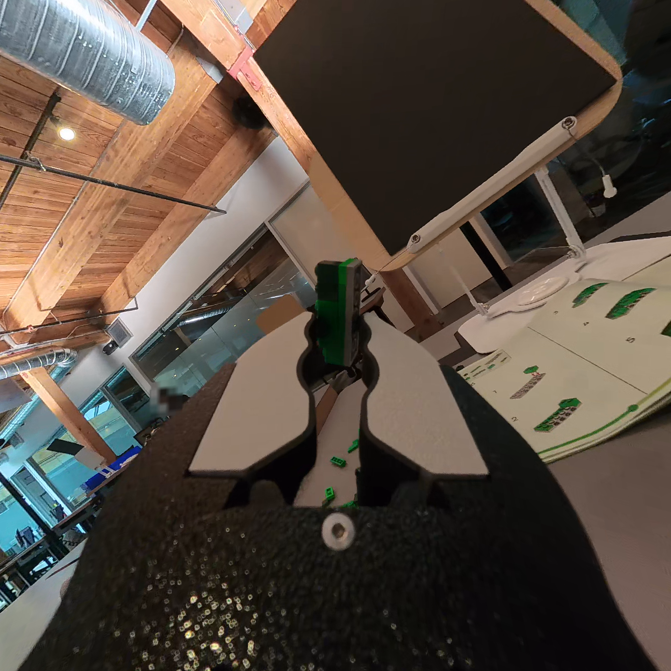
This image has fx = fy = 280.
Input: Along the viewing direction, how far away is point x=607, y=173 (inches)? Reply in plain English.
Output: The depth of point x=607, y=173 is 86.9 inches.
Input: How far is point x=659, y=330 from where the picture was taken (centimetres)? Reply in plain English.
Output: In camera coordinates, point x=659, y=330 has a depth of 17.9 centimetres.
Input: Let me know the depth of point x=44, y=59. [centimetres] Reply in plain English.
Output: Point x=44, y=59 lies at roughly 133.1 centimetres from the camera.
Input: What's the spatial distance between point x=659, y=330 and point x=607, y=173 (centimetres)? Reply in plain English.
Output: Going straight from point x=659, y=330 to point x=607, y=173 covers 306.9 centimetres.
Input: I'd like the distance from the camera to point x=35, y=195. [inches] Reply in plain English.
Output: The estimated depth of point x=35, y=195 from the camera is 106.8 inches.
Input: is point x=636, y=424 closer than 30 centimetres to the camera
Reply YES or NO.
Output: YES.
